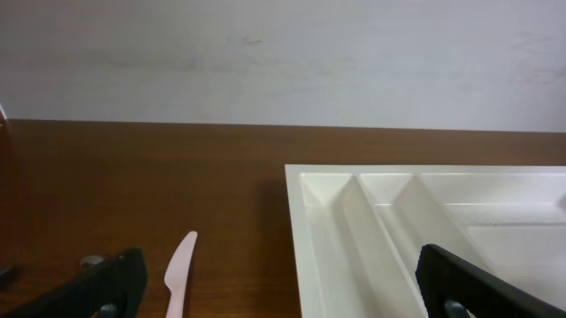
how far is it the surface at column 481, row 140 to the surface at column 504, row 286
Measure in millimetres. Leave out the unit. 642
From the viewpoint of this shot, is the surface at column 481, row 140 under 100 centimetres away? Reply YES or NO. YES
